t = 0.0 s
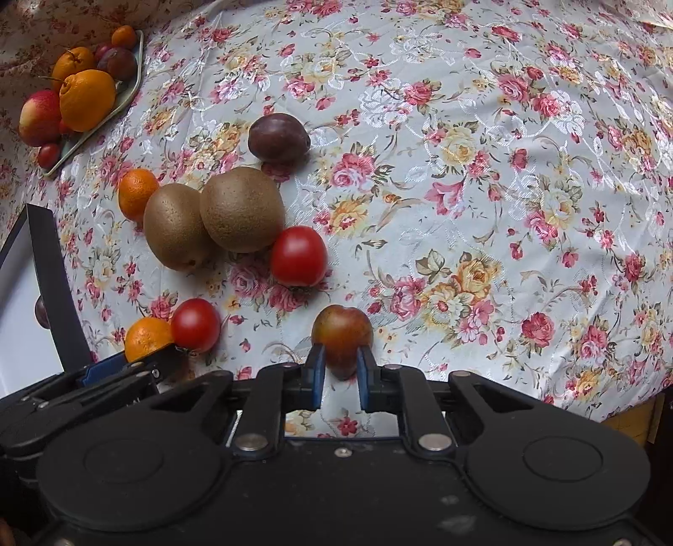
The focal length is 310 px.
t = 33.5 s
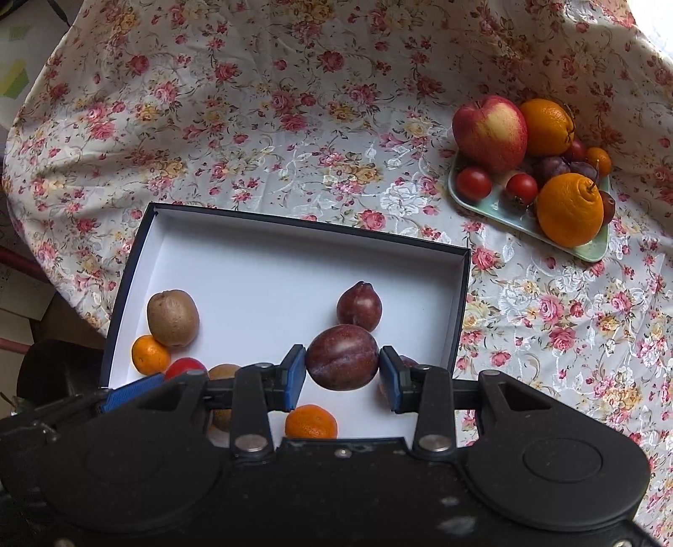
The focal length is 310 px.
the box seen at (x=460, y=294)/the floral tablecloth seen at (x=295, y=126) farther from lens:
The floral tablecloth.
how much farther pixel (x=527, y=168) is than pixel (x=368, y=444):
22.2 cm.
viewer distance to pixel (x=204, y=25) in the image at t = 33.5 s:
22.9 cm.
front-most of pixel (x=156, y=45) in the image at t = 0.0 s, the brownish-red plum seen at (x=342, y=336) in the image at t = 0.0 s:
The brownish-red plum seen at (x=342, y=336) in the image at t = 0.0 s.
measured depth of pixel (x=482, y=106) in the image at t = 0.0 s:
18.9 cm.
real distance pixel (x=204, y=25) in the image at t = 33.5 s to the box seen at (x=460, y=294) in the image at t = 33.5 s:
36.7 cm.
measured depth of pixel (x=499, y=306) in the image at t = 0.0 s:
18.1 cm.
